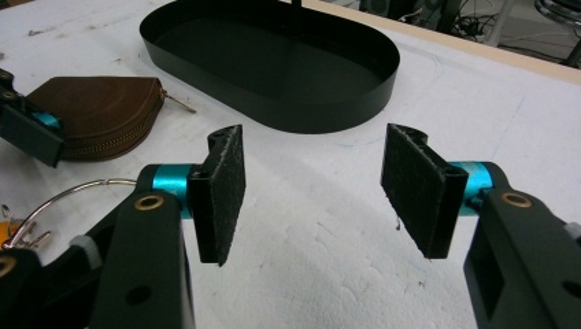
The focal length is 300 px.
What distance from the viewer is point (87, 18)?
0.427 metres

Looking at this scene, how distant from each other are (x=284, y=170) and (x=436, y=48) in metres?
0.235

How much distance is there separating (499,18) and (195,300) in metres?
1.773

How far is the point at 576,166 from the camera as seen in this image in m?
0.203

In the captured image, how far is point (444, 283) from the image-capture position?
0.507 ft

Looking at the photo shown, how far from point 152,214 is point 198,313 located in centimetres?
10.5

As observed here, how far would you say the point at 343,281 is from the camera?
0.157m

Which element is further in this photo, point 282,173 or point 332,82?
point 332,82

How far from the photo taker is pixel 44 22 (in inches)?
16.65

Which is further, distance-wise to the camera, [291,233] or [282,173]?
[282,173]

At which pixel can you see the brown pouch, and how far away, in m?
[103, 114], 0.226 m

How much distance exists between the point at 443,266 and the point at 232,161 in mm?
133

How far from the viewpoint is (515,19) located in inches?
68.78

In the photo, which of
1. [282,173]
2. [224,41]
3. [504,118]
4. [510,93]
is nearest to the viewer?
[282,173]

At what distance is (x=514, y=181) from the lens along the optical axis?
19.7 centimetres

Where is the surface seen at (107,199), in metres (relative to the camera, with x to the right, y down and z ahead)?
(-0.124, 0.024, 0.201)

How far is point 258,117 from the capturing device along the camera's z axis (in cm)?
24.5

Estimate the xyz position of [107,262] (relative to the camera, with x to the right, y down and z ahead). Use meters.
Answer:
(-0.034, 0.018, 0.055)
